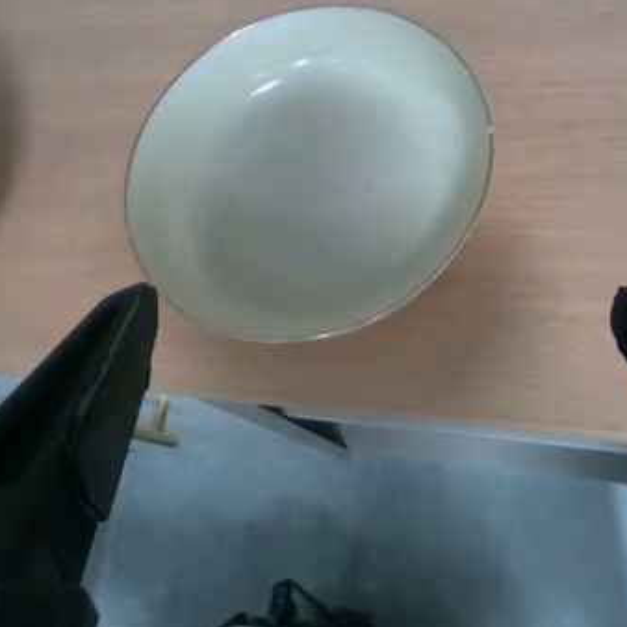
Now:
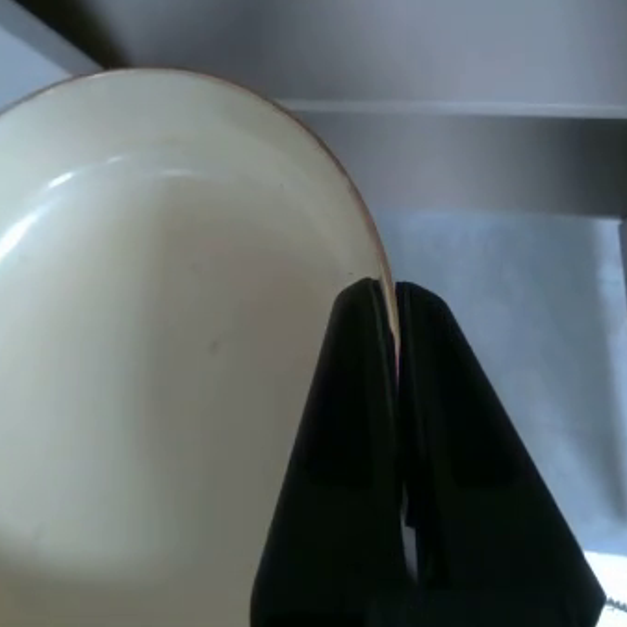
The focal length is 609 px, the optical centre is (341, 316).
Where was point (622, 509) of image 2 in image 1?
out of view
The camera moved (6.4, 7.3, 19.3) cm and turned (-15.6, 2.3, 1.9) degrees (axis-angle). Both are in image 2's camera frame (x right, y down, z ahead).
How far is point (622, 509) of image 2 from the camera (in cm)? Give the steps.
Same point in image 1: out of view, so can't triangulate
Depth by eye ≈ 72.0 cm
